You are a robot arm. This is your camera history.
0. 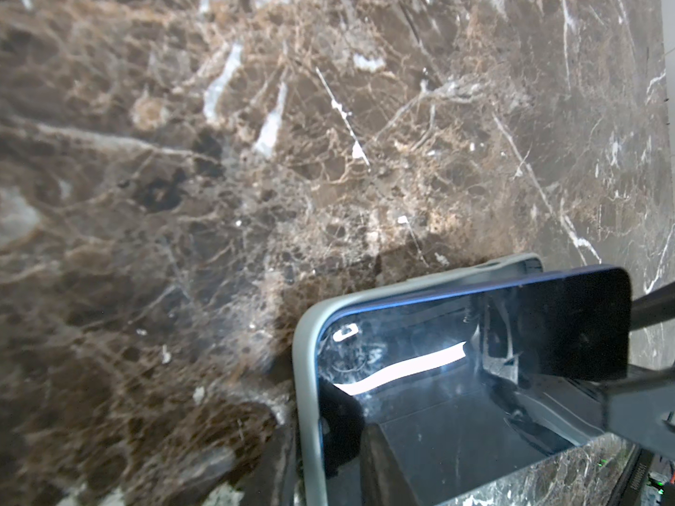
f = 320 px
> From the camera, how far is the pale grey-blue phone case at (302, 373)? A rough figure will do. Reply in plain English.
Maybe 88 mm.
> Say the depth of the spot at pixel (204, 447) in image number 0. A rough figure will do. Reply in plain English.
Maybe 82 mm.
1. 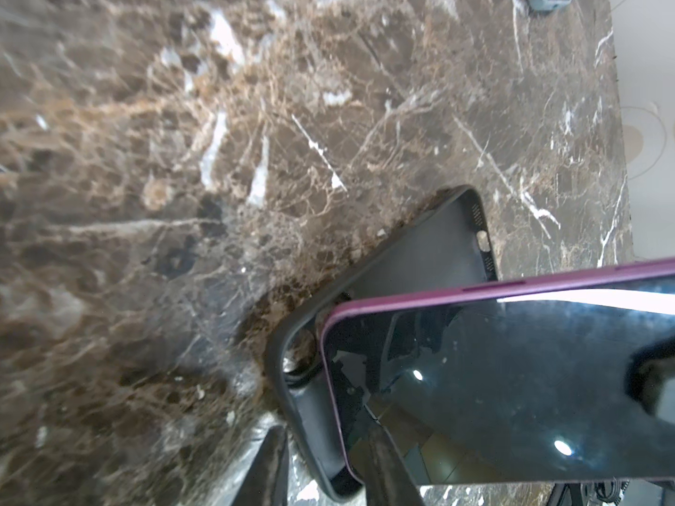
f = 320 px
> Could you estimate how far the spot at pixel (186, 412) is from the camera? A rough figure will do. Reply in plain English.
91 mm, roughly.
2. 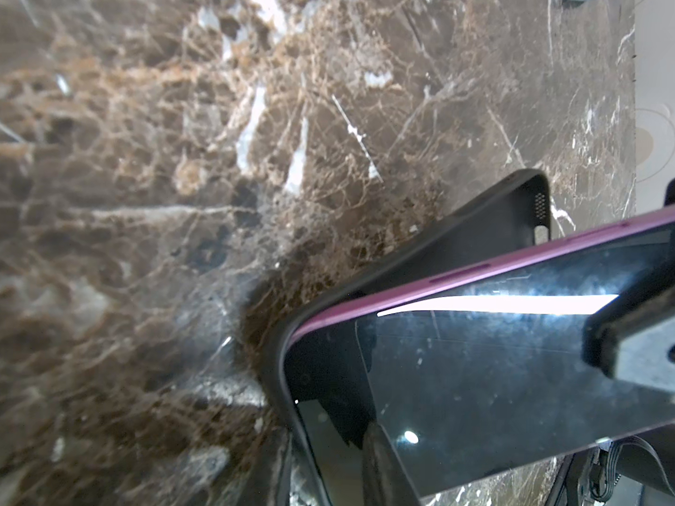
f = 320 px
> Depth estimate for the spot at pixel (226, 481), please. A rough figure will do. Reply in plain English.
Around 86 mm.
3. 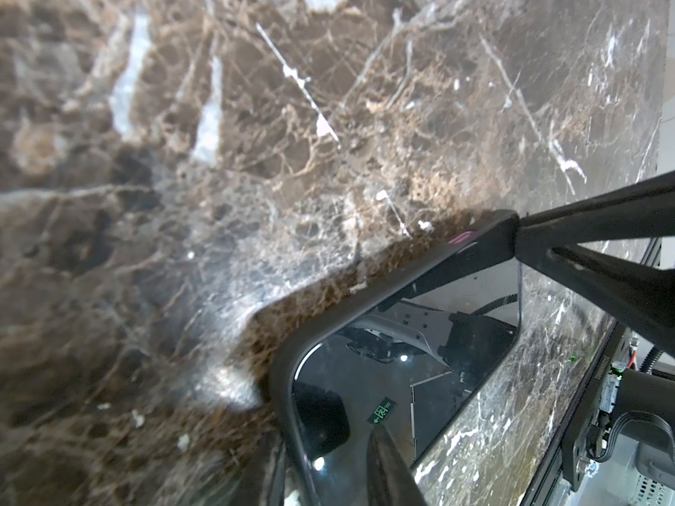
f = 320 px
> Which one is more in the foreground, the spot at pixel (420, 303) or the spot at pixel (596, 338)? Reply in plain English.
The spot at pixel (420, 303), it seems.
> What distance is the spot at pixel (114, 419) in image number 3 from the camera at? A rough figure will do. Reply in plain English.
I'd say 68 mm.
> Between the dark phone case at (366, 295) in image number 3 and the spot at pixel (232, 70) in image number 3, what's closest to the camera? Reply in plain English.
The spot at pixel (232, 70) in image number 3, I think.
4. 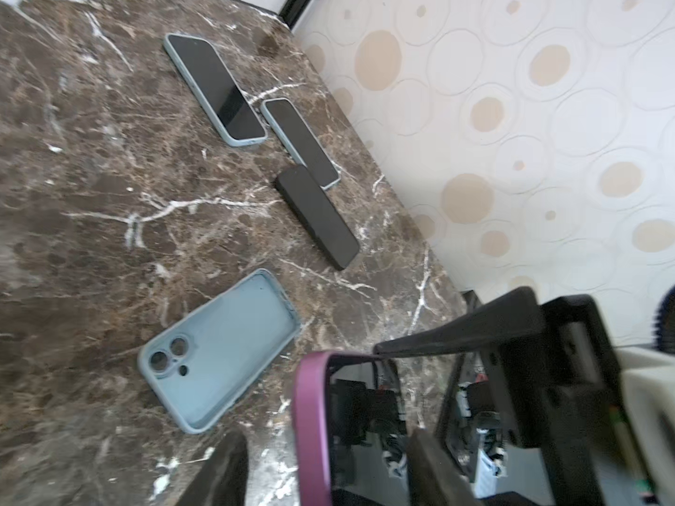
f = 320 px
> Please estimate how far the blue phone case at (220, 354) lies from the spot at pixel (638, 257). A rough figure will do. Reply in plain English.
roughly 738 mm
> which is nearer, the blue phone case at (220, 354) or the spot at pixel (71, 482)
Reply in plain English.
The spot at pixel (71, 482) is nearer the lens.
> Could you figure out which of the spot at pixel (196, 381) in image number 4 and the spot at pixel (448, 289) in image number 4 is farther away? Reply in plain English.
I think the spot at pixel (448, 289) in image number 4.
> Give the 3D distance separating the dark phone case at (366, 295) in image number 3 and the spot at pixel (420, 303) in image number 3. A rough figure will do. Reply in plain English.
Estimated: 27 mm.
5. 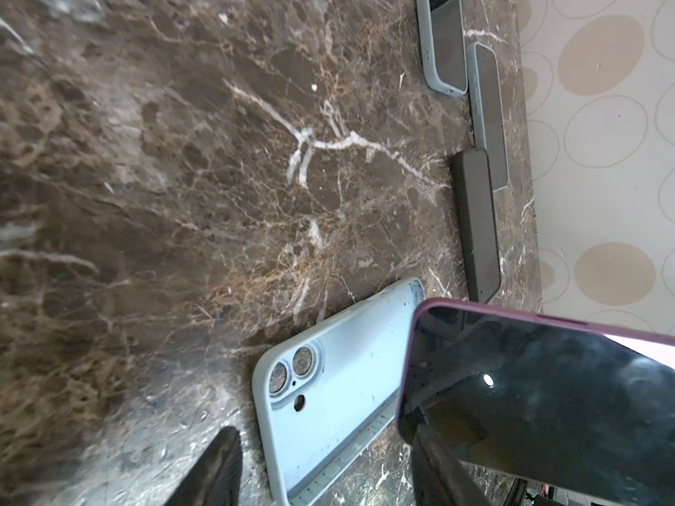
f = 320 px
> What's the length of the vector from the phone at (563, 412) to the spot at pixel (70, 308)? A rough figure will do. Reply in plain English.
180 mm or so.
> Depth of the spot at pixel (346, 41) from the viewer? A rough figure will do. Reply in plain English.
Around 203 mm.
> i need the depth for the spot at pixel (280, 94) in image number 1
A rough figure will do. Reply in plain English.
I'd estimate 115 mm.
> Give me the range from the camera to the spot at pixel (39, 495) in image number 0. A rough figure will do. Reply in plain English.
The spot at pixel (39, 495) in image number 0 sits about 63 mm away.
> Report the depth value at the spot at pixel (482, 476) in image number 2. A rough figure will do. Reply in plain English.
I'd say 103 mm.
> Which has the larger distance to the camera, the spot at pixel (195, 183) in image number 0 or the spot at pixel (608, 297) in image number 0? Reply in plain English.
It would be the spot at pixel (608, 297) in image number 0.
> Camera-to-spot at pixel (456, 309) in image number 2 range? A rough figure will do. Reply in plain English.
About 89 mm from the camera.
